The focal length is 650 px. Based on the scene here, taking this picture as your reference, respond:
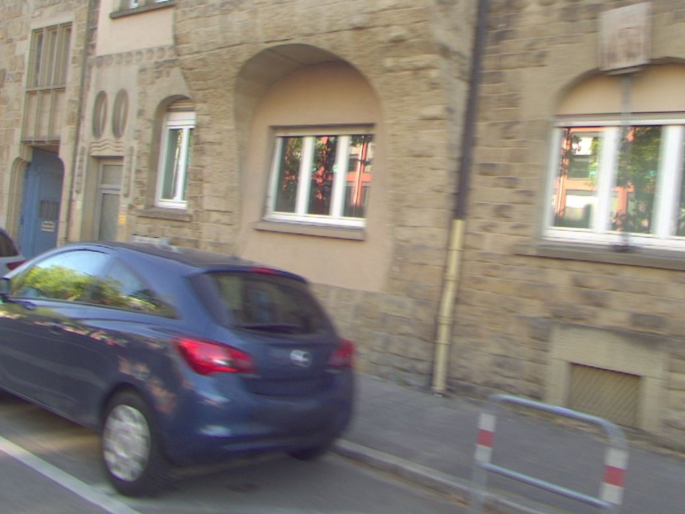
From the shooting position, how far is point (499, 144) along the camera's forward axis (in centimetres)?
750

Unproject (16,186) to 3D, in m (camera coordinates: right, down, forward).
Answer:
(-7.37, -1.53, 15.62)

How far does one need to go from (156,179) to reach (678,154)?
8920 millimetres

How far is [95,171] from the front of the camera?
13587 millimetres

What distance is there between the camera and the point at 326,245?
8857 mm

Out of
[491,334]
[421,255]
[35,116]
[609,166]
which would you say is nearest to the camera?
[609,166]

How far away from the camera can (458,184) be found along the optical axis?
7.72m

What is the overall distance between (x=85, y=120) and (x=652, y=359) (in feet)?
37.9

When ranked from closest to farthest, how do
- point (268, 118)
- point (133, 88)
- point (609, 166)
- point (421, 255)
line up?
1. point (609, 166)
2. point (421, 255)
3. point (268, 118)
4. point (133, 88)

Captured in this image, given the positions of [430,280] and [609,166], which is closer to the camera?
[609,166]

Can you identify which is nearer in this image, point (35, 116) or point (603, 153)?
point (603, 153)

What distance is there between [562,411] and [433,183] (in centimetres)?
292

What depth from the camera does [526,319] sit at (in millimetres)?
7058

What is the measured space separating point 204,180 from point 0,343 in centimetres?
562

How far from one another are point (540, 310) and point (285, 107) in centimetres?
474

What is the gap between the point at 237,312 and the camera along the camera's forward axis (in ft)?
13.6

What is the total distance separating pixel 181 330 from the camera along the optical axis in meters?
4.01

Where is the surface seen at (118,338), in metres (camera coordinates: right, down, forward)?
(-1.38, 0.49, 4.17)

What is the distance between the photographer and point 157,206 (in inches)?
482

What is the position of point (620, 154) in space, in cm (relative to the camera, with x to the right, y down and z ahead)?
(312, -110, 704)

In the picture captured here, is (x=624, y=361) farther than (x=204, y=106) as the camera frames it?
No

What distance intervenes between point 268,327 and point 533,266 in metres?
3.94

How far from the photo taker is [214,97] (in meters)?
9.87
